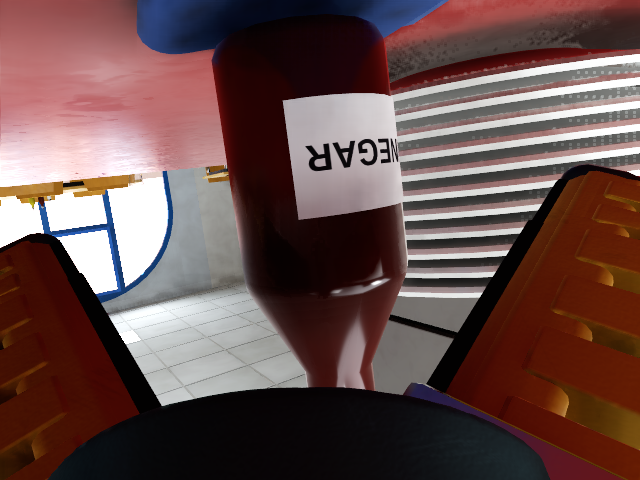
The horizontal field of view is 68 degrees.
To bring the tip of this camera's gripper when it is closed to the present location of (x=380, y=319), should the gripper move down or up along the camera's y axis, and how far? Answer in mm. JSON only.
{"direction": "down", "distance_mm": 20}

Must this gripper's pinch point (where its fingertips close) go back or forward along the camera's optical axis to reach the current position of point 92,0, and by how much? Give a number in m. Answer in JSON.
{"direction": "forward", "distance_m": 0.023}

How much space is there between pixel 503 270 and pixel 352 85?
6.4cm

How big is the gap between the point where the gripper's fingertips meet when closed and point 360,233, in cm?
1.6

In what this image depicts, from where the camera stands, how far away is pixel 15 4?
13.7 centimetres

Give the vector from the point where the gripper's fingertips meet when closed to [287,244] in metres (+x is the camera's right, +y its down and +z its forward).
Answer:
(-0.006, -0.002, 0.006)

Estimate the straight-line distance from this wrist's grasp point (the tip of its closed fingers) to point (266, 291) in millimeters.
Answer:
21

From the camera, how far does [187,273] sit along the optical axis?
8.004 meters

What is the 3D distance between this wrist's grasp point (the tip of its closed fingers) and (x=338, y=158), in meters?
0.025

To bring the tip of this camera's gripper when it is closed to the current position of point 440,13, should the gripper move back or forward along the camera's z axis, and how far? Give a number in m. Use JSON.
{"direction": "forward", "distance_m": 0.077}

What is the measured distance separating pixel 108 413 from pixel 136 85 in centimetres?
22.1

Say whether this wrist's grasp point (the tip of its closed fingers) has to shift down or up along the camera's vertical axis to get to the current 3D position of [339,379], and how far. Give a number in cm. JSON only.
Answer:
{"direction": "down", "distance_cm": 3.9}

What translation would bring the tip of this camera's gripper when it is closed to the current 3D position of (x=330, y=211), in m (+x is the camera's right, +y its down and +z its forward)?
(0.006, -0.010, 0.003)

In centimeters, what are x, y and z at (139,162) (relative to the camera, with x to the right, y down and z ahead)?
(-28.0, -12.0, 73.7)

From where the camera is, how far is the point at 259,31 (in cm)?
11.9

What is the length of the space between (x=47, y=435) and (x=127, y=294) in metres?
8.083

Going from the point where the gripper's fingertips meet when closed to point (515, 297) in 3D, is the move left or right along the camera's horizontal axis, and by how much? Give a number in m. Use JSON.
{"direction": "right", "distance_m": 0.034}

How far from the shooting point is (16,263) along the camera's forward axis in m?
0.102

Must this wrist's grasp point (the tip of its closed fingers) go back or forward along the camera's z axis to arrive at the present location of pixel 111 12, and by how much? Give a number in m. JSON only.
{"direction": "forward", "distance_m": 0.033}

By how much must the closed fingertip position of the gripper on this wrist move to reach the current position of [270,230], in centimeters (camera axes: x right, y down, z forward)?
(-1.0, -0.5, 0.8)
